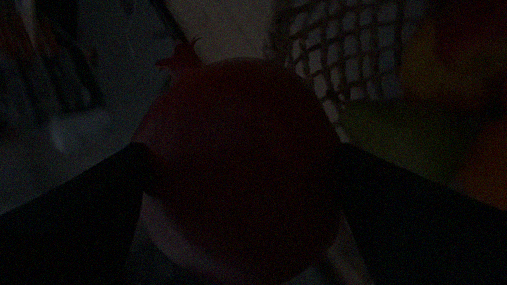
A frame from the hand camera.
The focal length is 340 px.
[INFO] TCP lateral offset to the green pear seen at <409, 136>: right by 0.13 meters
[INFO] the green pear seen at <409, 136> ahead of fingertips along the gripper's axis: 0.13 meters
